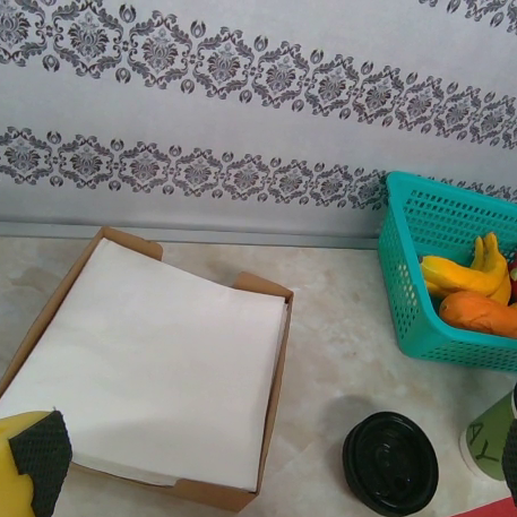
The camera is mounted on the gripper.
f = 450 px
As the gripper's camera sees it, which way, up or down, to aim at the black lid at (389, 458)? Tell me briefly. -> It's down.
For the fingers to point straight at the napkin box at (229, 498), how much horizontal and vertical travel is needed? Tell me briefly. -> Shift it 4.5 centimeters left and 23.9 centimeters down.
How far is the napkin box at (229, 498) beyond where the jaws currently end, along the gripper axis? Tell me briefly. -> Close to 16.7 centimeters.
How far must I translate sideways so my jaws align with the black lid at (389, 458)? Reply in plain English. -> 9.9 centimeters right to line up with the black lid at (389, 458).
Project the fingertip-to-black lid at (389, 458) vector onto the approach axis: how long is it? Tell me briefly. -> Around 23.5 centimeters forward.
